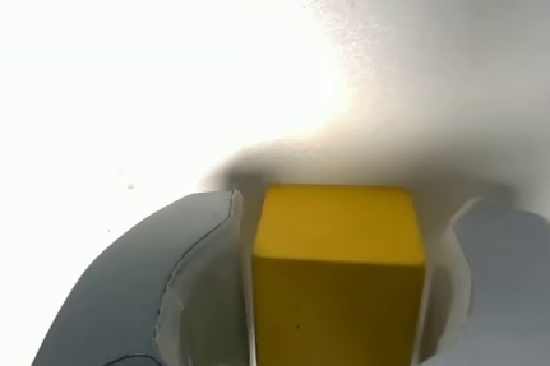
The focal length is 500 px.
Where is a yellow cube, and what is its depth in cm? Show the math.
Pixel: (338, 283)
Endpoints: (254, 283), (422, 287)
Size in pixels = sqrt((422 - 254)^2 + (287 - 283)^2) = 168 px
Real size: about 3.8 cm
Depth = focal length * real size / size in pixels = 500 * 3.8 / 168 = 11.3 cm
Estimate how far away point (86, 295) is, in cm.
8.9
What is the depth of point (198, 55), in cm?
13.4
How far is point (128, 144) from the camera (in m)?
0.152
